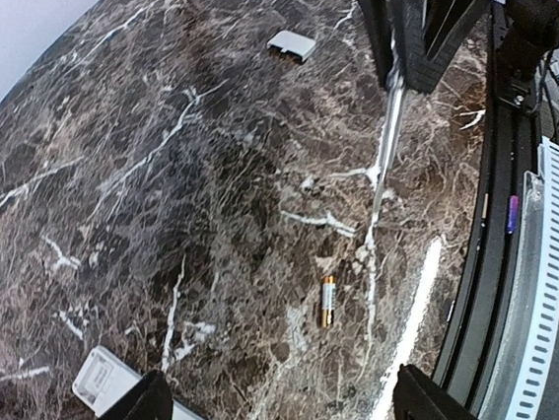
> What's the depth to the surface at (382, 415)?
approx. 23.3 centimeters
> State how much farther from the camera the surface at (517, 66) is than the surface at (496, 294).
approx. 9.3 centimeters
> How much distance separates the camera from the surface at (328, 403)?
approx. 24.0 centimeters
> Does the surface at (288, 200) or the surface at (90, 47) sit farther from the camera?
the surface at (90, 47)
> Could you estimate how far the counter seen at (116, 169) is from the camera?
approx. 34.2 centimeters
